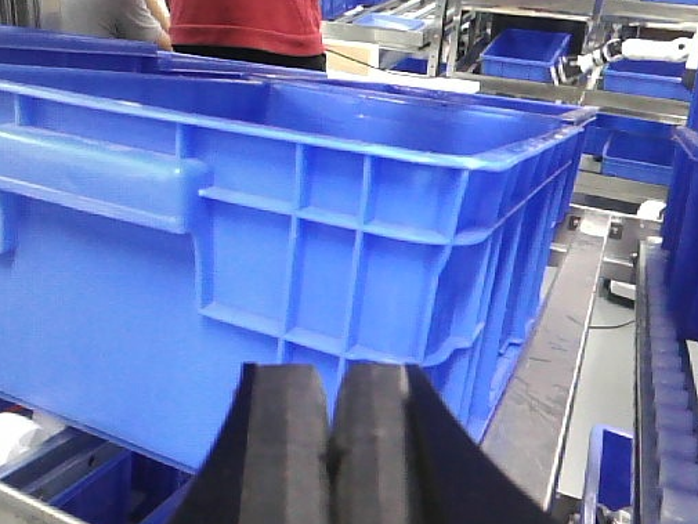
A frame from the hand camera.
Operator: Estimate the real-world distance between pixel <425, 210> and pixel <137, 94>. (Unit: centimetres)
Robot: 34.9 cm
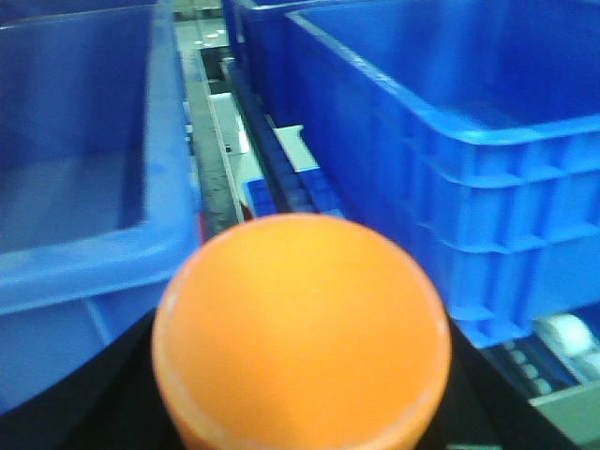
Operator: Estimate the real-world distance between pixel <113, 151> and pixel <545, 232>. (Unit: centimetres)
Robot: 51.0 cm
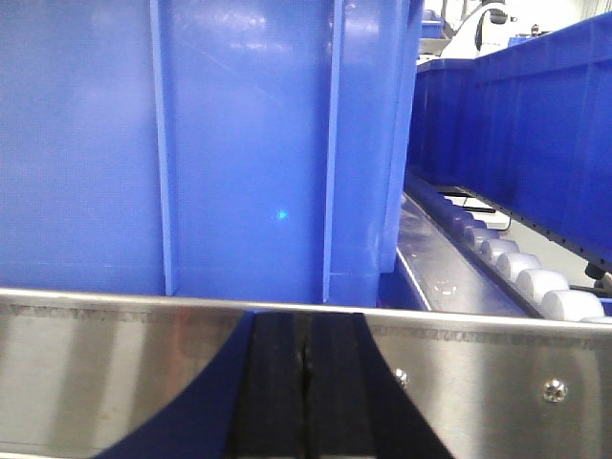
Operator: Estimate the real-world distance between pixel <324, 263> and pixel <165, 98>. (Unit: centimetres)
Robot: 10.1 cm
